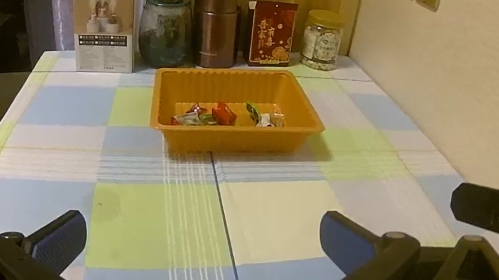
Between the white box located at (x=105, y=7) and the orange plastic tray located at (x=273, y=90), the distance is 39.0 cm.
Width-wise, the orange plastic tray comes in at 27.2 cm.
